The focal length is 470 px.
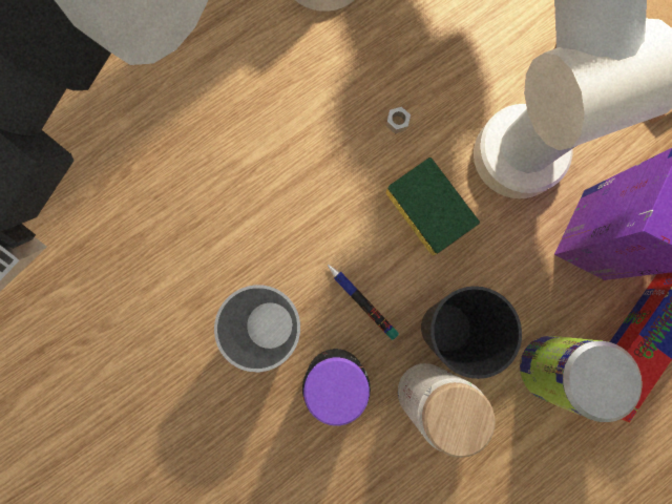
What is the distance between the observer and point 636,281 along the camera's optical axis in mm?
559

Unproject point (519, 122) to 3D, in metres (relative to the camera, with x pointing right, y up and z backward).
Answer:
(0.191, 0.135, -0.492)

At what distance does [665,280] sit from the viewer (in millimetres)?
534

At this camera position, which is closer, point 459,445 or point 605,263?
point 459,445

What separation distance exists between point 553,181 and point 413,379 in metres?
0.277

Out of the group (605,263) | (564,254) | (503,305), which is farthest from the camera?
(564,254)

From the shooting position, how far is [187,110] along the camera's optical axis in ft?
1.903

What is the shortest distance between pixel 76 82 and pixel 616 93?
375 millimetres

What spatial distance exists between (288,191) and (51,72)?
1.073ft

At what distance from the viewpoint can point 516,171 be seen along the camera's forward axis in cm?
53.8

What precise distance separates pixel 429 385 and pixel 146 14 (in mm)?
349

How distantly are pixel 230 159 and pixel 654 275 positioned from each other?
0.527 metres

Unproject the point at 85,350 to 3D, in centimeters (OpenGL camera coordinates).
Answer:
(-28.8, -11.3, -54.2)

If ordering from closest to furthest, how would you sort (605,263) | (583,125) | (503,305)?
1. (583,125)
2. (503,305)
3. (605,263)

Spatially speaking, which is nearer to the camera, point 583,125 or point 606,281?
point 583,125

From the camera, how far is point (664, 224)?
0.402 m

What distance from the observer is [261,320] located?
1.785ft

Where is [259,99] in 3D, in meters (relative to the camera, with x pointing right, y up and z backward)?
(-0.094, 0.189, -0.583)

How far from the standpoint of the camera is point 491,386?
54.1 centimetres

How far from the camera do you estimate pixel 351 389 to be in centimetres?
44.4

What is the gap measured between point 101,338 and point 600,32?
1.871ft

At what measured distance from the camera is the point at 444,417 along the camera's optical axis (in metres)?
0.392

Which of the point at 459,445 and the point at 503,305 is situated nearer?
the point at 459,445
